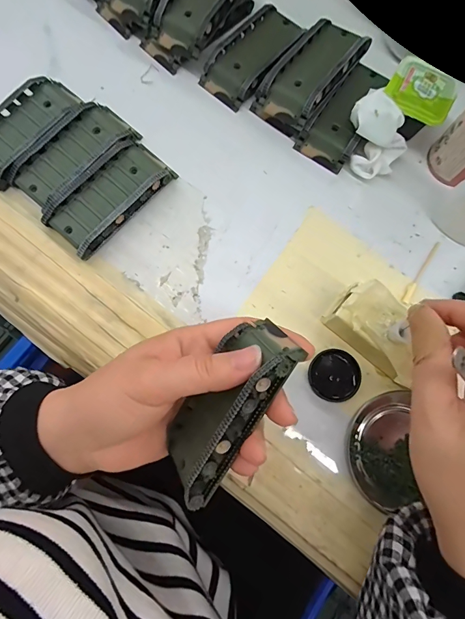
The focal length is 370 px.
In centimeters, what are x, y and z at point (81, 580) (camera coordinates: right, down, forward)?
(-7.0, 12.6, 17.4)

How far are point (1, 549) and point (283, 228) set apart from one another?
0.829 ft

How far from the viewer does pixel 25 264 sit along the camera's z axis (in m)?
0.263

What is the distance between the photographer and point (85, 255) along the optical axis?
0.266 meters

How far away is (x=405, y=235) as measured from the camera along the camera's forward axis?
291 mm

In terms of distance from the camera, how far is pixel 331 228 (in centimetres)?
28.8

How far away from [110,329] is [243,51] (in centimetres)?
25.3

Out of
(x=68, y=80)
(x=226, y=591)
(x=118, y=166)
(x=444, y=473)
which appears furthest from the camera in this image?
(x=226, y=591)

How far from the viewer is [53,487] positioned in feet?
0.757

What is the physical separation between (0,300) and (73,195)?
0.093m

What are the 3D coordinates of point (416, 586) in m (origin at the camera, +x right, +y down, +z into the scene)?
(0.087, 0.131, 0.177)

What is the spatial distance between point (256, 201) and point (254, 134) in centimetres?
6.2

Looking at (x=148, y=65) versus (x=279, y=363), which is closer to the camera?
(x=279, y=363)

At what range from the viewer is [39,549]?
0.172 meters

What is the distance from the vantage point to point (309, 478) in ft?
0.822

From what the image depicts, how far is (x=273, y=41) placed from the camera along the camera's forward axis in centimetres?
31.0

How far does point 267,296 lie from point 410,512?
0.161 meters

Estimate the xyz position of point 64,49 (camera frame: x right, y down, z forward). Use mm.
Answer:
(-143, -222, 311)

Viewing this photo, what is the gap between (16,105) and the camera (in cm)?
28.5

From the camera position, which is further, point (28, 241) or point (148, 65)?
point (148, 65)

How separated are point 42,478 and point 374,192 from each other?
0.311 m

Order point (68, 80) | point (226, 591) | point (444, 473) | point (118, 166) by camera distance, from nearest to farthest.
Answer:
1. point (444, 473)
2. point (118, 166)
3. point (68, 80)
4. point (226, 591)

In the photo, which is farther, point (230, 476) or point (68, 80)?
point (68, 80)
